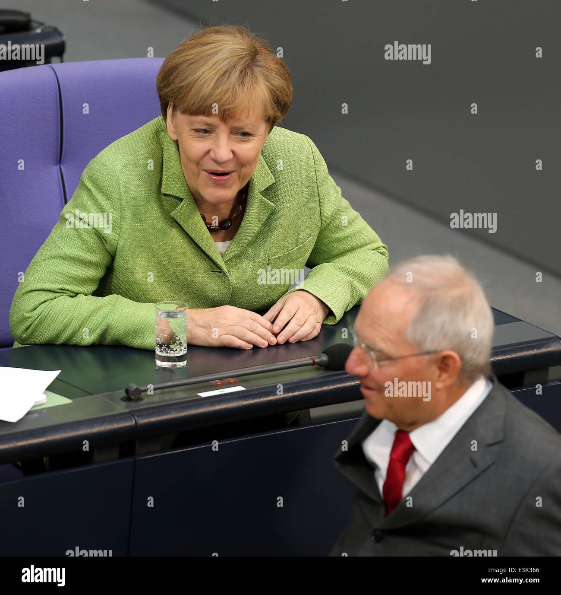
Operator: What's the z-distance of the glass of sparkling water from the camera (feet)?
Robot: about 7.3 feet
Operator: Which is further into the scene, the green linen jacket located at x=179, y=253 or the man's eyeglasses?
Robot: the green linen jacket
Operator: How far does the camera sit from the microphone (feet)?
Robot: about 7.3 feet
